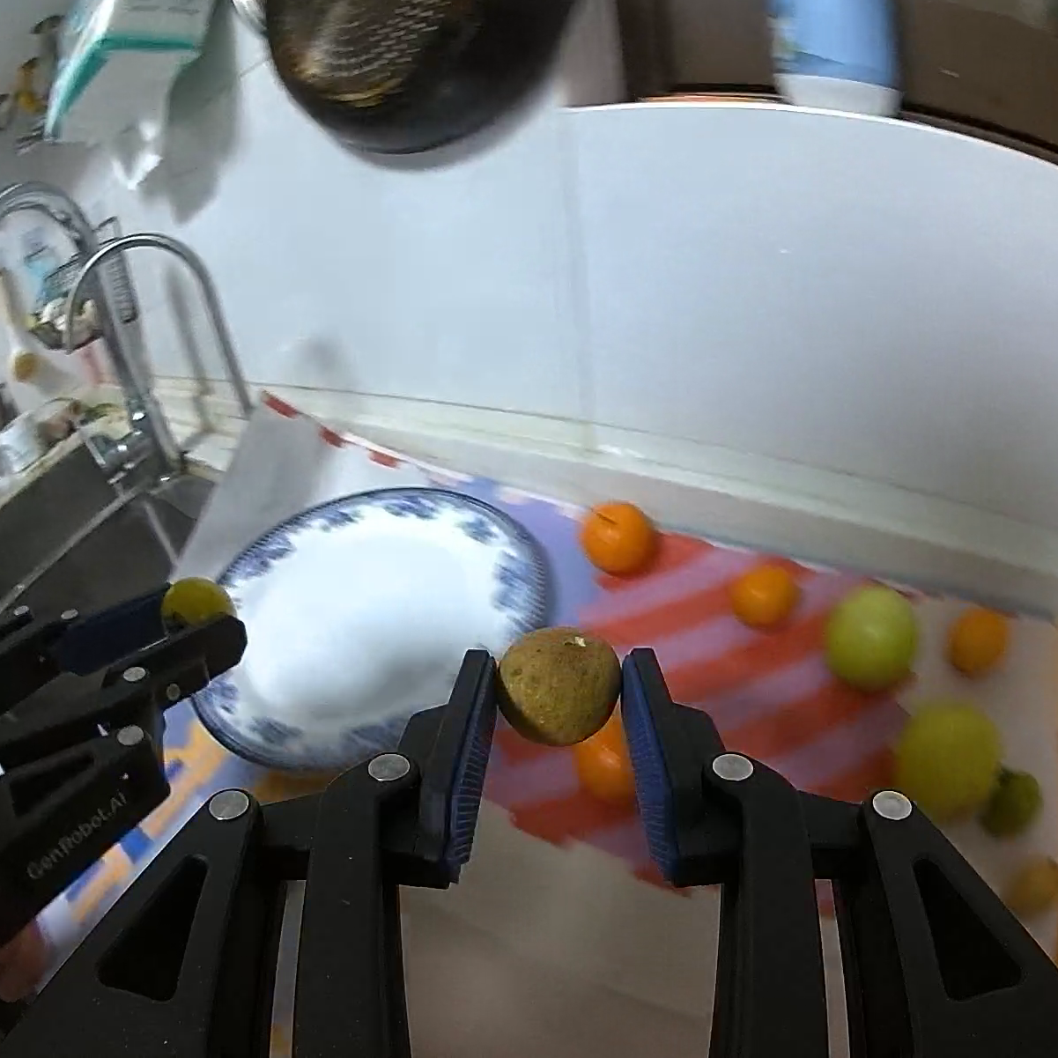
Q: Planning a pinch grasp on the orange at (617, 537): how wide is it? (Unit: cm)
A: about 4.8 cm
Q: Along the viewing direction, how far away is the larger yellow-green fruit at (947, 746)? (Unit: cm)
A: about 15.4 cm
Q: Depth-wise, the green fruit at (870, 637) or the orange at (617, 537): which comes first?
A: the green fruit
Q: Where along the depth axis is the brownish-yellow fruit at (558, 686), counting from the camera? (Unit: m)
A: about 0.108 m
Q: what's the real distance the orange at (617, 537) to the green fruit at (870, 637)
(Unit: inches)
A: about 5.6 in
